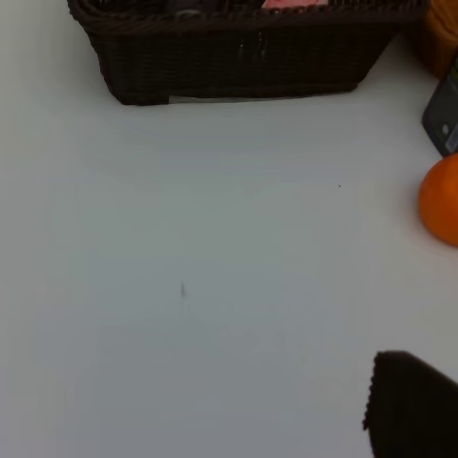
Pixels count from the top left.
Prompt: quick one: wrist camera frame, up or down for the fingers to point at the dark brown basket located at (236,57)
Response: up

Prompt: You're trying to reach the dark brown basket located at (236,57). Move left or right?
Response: right

